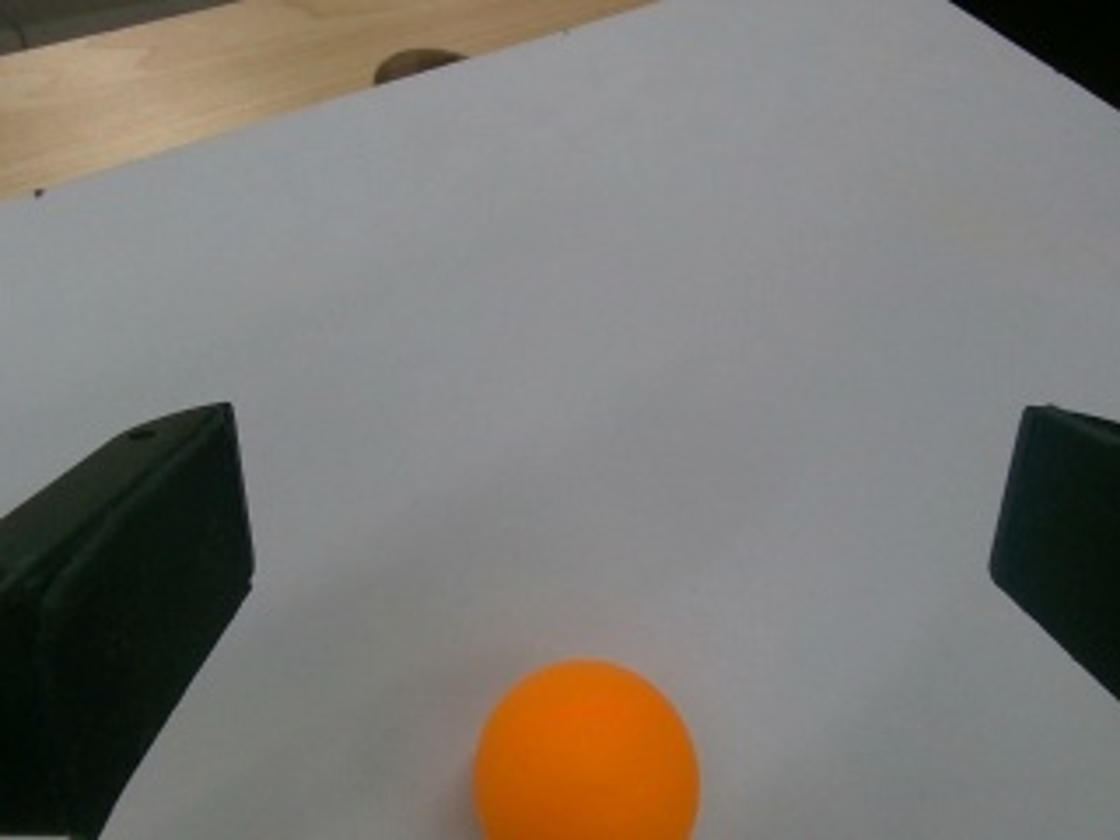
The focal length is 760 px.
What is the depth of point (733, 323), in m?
0.229
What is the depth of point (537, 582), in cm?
17.5
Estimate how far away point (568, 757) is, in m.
0.122
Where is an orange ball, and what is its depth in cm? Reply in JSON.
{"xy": [586, 764], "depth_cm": 12.1}
